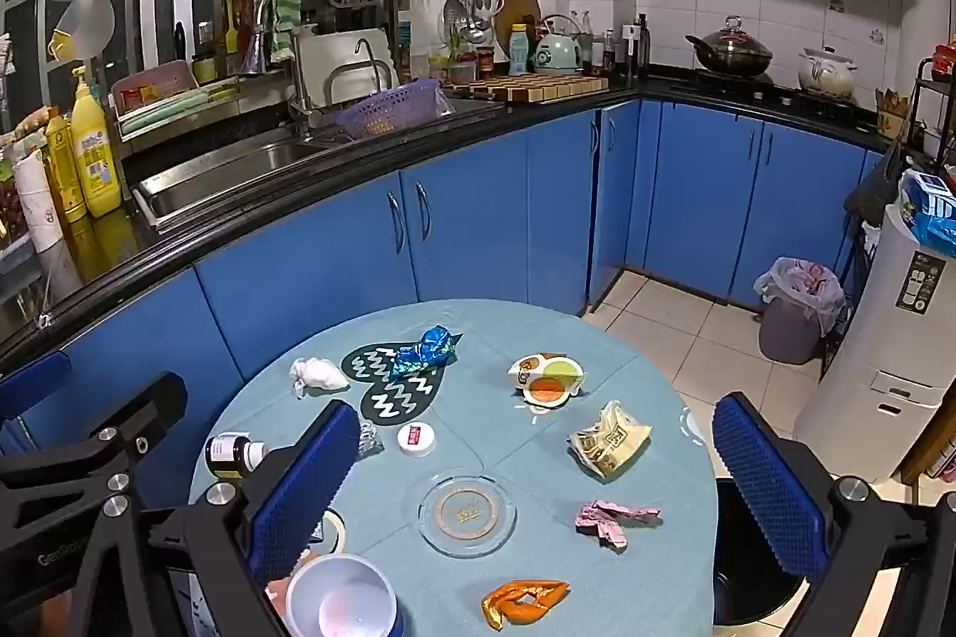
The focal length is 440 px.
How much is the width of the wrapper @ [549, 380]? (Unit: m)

0.066 m

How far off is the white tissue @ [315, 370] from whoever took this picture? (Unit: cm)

45.0 cm

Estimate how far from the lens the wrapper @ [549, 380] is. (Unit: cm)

45.6 cm

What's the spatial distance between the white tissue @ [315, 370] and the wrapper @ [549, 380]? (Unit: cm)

26.7 cm

